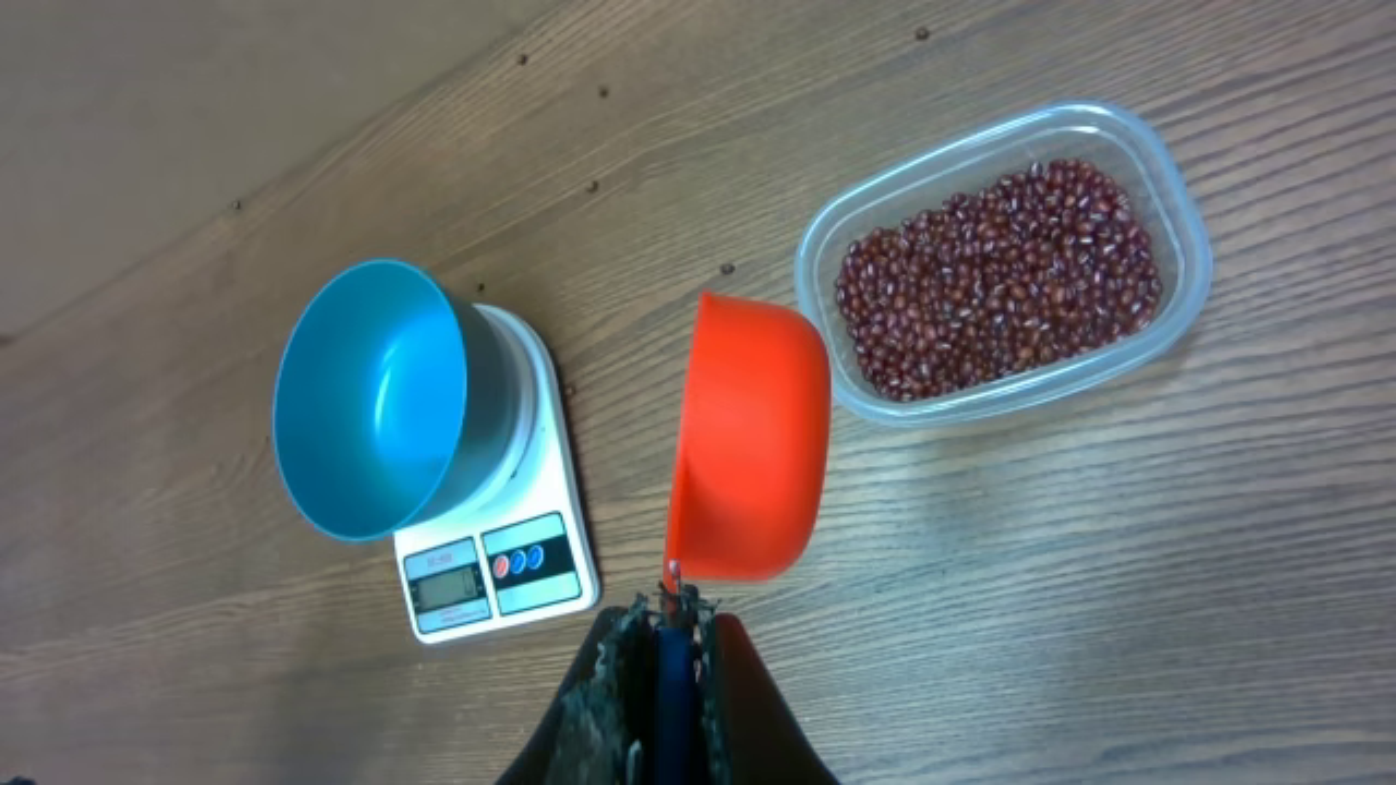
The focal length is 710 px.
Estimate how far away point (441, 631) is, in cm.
47.8
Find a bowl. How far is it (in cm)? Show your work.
Location: (1082, 129)
Edge pixels: (953, 142), (1053, 398)
Apparent span = √((1053 - 953)² + (398 - 142)²) = 275 px
Real span ≈ 11.9 cm
Depth = focal length · real span / apparent span = 710 · 11.9 / 275 = 30.7 cm
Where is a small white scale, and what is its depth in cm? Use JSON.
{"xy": [496, 568], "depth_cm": 46.0}
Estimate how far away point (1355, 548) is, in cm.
28.8
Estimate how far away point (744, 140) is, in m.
0.442
